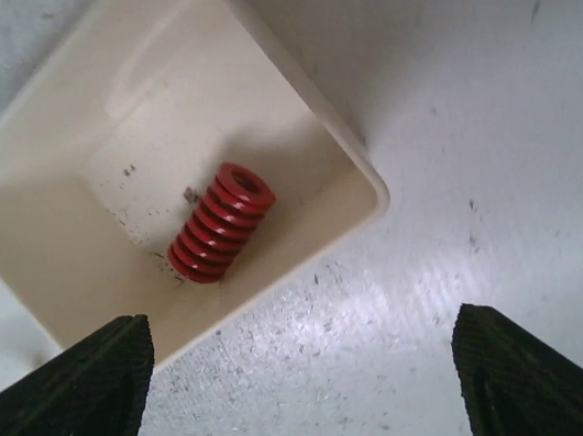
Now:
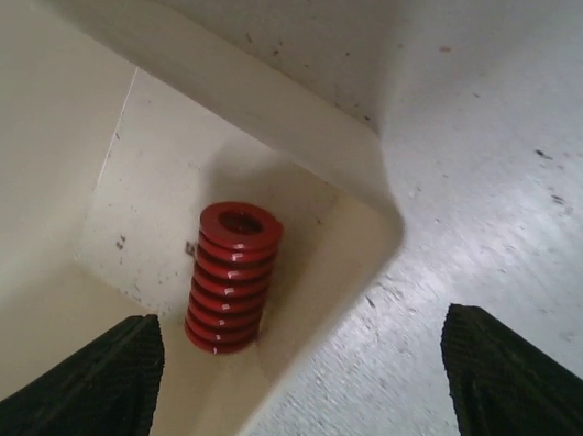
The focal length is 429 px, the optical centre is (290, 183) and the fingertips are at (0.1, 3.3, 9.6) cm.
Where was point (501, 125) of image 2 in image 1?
[451, 176]
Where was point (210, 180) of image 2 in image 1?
[227, 144]
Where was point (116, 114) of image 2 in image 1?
[172, 64]
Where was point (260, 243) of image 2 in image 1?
[258, 201]
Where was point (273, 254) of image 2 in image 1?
[263, 215]
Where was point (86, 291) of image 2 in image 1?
[82, 201]
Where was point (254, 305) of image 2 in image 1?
[233, 249]
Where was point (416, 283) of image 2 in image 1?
[355, 274]
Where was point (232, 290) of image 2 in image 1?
[223, 231]
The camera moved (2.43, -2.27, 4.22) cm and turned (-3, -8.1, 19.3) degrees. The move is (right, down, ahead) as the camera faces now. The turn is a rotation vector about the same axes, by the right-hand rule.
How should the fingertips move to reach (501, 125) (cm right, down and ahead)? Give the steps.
In image 1: (451, 176)
Lens distortion: small
With the camera's turn undone = (451, 176) rotated by (3, 8.1, -19.3) degrees = (508, 85)
Parallax in y = 85 − 125 = -40 px
Pixels from centre = 85 − 183 = -98 px
Depth = (focal length × move down − pixels from centre × move ahead) ÷ parallax = (429 × (-2.27) − (-98) × 4.22) ÷ (-40) = (-973.83 − (-413.56)) ÷ (-40) = -560.27 ÷ (-40) = 14.0 cm
Right of the camera = (x − centre x) × depth ÷ focal length = (501 − 290) × 14.0 ÷ 429 = 6.9 cm
Down from the camera = (y − centre y) × depth ÷ focal length = (125 − 183) × 14.0 ÷ 429 = -1.9 cm
From the fingertips = (right, down, depth) − fingertips = (6.9, -1.9, 14.0) − (0.1, 3.3, 9.6) = (6.8, -5.2, 4.4) cm
Between the fingers? no
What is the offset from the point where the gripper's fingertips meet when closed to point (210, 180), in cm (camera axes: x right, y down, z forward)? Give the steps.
In image 1: (227, 144)
Lens distortion: small
With the camera's turn undone = (227, 144) rotated by (3, 8.1, -19.3) degrees = (274, 135)
Parallax in x = 274 − 210 = 64 px
Pixels from centre = 274 − 290 = -16 px
Depth = (focal length × move right − pixels from centre × move ahead) ÷ parallax = (429 × 2.43 − (-16) × 4.22) ÷ 64 = (1042.47 − (-67.52)) ÷ 64 = 1109.99 ÷ 64 = 17.3 cm
Right of the camera = (x − centre x) × depth ÷ focal length = (210 − 290) × 17.3 ÷ 429 = -3.2 cm
Down from the camera = (y − centre y) × depth ÷ focal length = (180 − 183) × 17.3 ÷ 429 = -0.1 cm
From the fingertips = (right, down, depth) − fingertips = (-3.2, -0.1, 17.3) − (0.1, 3.3, 9.6) = (-3.3, -3.4, 7.7) cm
Between the fingers? no
